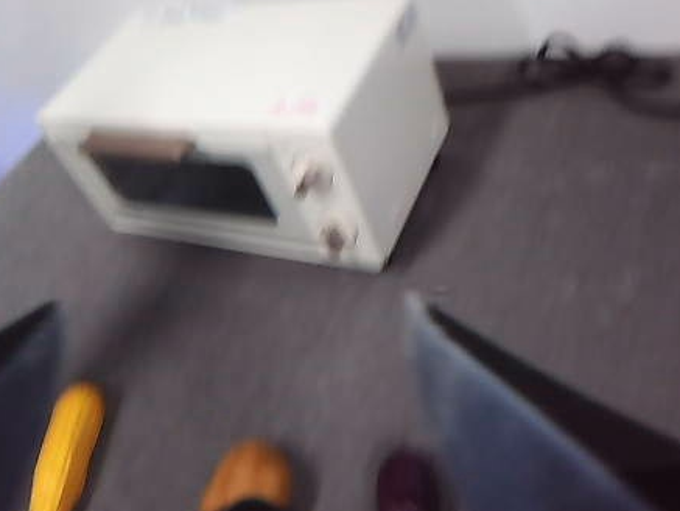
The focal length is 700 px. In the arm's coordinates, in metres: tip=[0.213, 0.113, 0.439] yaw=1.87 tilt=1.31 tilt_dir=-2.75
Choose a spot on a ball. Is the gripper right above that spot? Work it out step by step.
Ball: pixel (246, 479)
Spot straight below the gripper: below the image
Error right in the image ~ -0.114 m
Error up in the image ~ 0.193 m
Image right, in the arm's axes = (cos(yaw), sin(yaw)) = (cos(1.87), sin(1.87)) = (-0.295, 0.956)
Image up, in the arm's axes = (-sin(yaw), cos(yaw)) = (-0.956, -0.295)
Move = error right * image right + error up * image up = -0.114 * (-0.295, 0.956) + 0.193 * (-0.956, -0.295) = (-0.151, -0.166) m
New position = tip + move = (0.213, 0.113) + (-0.151, -0.166) = (0.062, -0.053) m
Distance to move = sqrt((-0.151)**2 + (-0.166)**2) = 0.224 m
Lined up (within 0.02 m)? 0.224 >= 0.02, so no
